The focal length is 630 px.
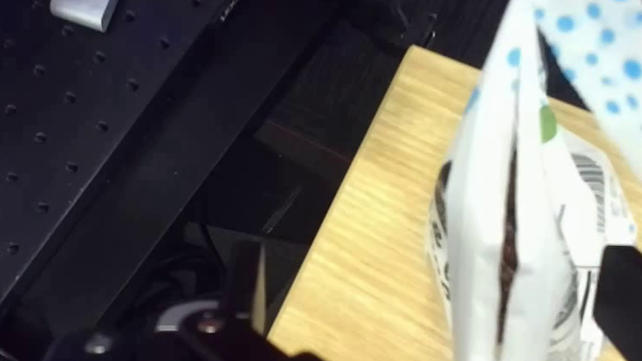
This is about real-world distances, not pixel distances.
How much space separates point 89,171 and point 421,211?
0.163 metres

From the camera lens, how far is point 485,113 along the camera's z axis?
5.70 inches

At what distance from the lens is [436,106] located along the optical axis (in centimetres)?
31.0

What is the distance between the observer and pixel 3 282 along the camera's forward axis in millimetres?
312

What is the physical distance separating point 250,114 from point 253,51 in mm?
31

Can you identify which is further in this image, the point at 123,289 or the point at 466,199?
the point at 123,289

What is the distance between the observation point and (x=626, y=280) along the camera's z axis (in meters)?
0.147

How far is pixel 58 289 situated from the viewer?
0.316 m

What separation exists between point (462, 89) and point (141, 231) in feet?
0.565

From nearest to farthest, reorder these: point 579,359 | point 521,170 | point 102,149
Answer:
point 521,170, point 579,359, point 102,149

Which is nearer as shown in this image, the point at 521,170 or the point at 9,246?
the point at 521,170

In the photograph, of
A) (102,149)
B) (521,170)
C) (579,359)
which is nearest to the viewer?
(521,170)

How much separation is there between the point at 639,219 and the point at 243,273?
8.23 inches

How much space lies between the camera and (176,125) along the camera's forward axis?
1.017 ft

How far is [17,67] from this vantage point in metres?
0.326

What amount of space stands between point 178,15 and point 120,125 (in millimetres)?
61

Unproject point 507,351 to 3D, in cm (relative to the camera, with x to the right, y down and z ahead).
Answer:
(4.3, 4.0, 14.6)

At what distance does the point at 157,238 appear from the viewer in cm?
30.6

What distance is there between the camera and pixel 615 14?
0.124 m

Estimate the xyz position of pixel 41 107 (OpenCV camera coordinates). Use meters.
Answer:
(-0.142, -0.037, 0.319)

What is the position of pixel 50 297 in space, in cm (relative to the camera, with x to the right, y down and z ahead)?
(-13.7, 5.9, 31.7)

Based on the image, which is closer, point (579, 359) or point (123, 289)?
point (579, 359)

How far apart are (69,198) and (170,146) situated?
56mm
